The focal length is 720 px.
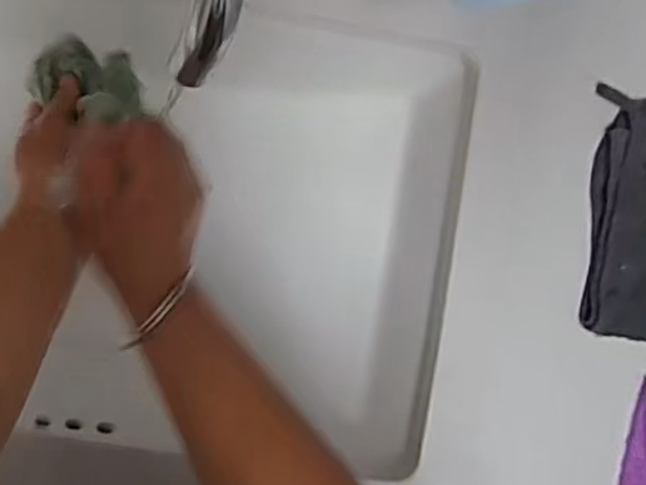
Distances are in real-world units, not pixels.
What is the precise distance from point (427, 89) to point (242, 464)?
1.168 ft

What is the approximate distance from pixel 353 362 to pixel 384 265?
0.292 feet

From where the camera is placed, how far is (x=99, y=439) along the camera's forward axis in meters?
0.533

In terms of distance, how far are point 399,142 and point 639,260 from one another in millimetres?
200

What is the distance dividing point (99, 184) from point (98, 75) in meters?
0.119

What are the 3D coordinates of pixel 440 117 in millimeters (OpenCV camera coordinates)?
(91, -105, 627)

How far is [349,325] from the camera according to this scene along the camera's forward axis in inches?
25.48

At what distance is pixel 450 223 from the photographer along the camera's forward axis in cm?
59.6

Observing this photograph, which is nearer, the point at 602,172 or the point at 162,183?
the point at 162,183

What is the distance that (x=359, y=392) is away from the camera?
0.644m

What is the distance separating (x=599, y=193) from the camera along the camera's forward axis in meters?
0.611

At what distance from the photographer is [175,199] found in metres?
0.414

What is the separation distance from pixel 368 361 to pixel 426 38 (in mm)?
275

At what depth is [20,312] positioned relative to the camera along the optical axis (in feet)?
1.210

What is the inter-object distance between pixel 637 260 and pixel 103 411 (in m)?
0.429

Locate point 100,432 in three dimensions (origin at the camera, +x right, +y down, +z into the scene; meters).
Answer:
(-0.172, 0.147, 0.537)

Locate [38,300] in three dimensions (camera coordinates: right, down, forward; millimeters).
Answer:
(-158, 32, 378)

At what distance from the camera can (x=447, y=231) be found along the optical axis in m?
0.596

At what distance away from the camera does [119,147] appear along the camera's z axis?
399 mm
